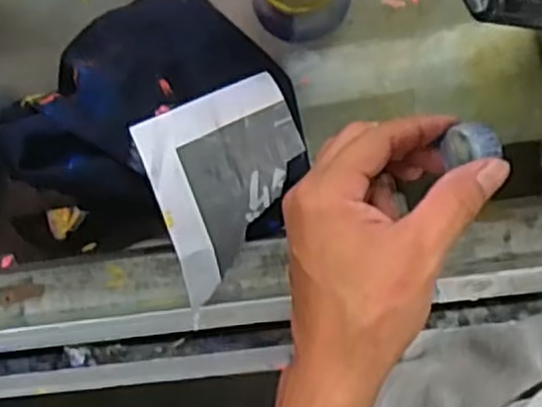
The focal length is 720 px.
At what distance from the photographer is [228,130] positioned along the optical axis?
47.8 centimetres

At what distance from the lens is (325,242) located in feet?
1.109

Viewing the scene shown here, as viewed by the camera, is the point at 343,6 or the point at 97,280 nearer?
the point at 343,6

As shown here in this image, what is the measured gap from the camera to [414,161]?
385 mm

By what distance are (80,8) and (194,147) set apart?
13.9 centimetres

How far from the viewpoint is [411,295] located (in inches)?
13.10

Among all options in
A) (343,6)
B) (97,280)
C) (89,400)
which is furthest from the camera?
(89,400)

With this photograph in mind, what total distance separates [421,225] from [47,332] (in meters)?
0.298

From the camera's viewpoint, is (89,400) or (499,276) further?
(89,400)

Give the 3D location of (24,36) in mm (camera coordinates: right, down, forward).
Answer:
(-179, -121, 502)

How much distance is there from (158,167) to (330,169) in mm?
148

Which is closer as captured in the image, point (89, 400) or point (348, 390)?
point (348, 390)

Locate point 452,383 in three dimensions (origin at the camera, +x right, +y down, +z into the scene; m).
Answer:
(0.100, 0.100, 0.430)

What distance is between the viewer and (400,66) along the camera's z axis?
501 mm

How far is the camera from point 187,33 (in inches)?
18.70

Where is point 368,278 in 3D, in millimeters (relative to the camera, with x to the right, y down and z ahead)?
(42, 32, 329)

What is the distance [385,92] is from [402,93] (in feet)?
0.037

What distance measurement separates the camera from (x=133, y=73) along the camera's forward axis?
0.449 meters

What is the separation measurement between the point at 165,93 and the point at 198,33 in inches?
2.09

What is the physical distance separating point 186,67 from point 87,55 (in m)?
0.065

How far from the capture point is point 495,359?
42.8 centimetres

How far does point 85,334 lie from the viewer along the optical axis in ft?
1.675

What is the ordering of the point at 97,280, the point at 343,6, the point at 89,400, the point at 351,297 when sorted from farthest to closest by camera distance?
the point at 89,400 > the point at 97,280 > the point at 343,6 > the point at 351,297
